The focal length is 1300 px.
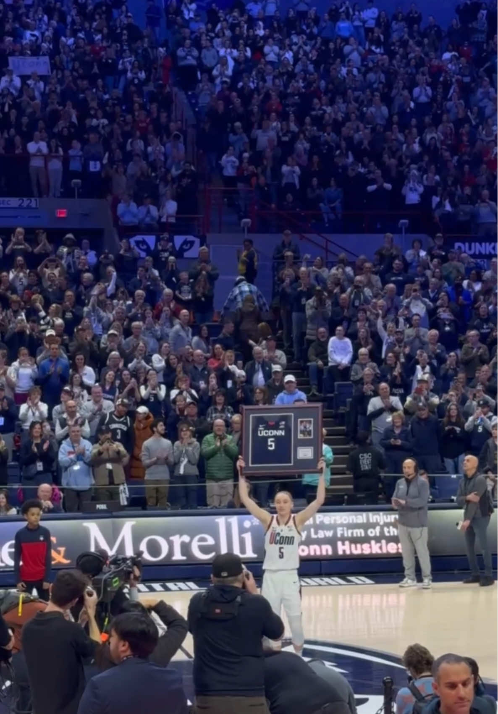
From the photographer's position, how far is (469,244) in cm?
3092

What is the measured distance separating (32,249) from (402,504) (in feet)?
38.3

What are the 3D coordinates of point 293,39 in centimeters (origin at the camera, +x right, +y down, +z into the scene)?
(119, -854, 3503)

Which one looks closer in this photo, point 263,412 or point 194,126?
point 263,412

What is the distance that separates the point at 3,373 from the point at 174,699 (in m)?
16.2

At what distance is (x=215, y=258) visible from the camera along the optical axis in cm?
2914

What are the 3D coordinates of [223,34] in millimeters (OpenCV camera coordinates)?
(-668, -8496, 34250)

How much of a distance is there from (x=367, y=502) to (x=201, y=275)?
698 centimetres

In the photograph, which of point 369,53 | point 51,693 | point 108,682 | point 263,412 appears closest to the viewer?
point 108,682

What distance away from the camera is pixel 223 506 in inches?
781

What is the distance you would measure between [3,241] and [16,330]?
26.1ft

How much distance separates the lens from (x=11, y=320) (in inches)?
903

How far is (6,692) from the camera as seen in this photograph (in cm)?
1100

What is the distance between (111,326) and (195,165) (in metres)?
9.06

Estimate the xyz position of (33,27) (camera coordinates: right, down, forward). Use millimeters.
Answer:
(-5378, -8211, 32469)

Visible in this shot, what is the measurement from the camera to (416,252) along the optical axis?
94.1 ft

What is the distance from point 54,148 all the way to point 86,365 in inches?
346

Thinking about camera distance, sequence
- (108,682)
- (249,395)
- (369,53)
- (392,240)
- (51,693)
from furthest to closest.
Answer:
(369,53) > (392,240) > (249,395) > (51,693) > (108,682)

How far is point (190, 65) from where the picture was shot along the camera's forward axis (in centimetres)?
3309

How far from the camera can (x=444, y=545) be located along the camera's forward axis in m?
19.9

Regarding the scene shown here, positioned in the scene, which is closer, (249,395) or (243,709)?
(243,709)

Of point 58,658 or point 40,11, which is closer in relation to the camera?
point 58,658

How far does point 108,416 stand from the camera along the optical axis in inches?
805
